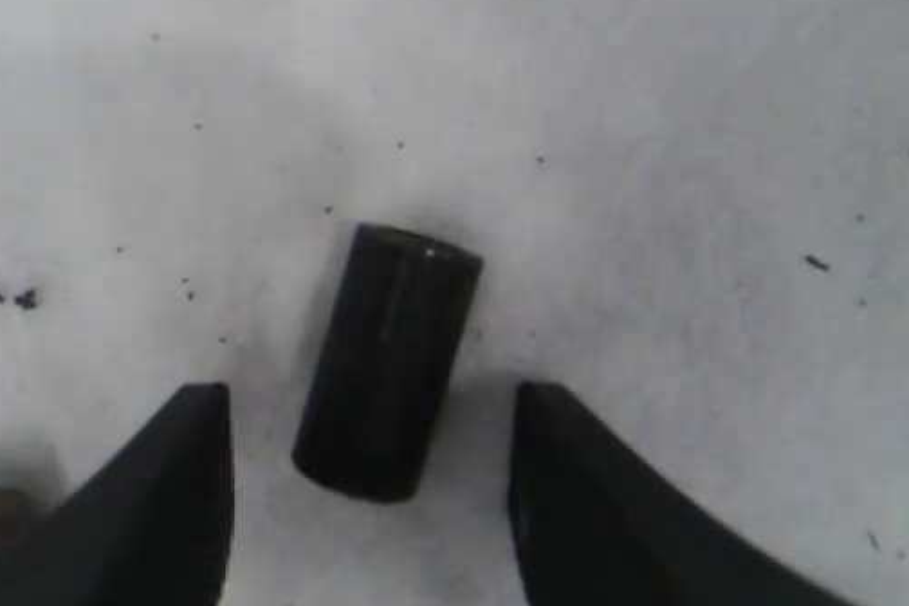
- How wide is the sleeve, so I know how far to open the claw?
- 0.017 meters
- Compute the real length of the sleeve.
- 0.034 meters
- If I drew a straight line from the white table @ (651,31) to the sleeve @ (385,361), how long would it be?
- 0.056 meters
